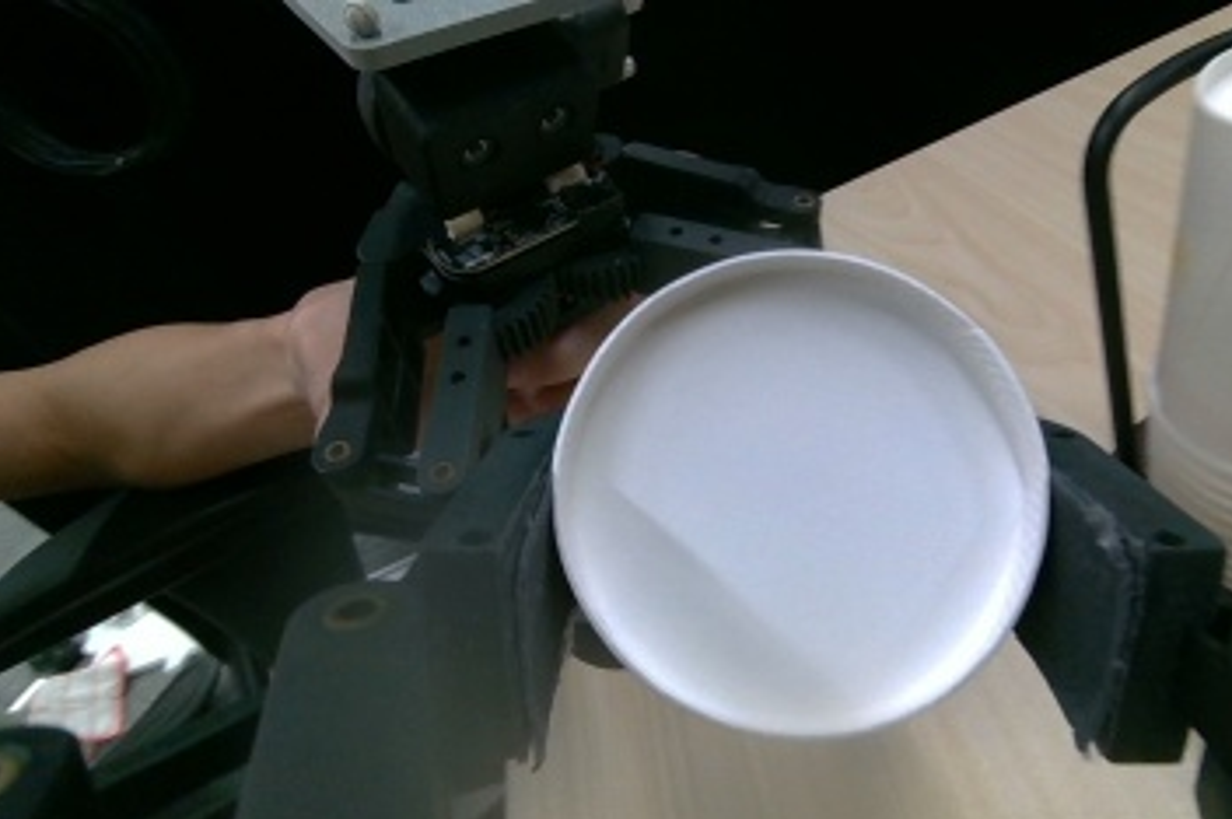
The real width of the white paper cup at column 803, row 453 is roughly 2 inches.
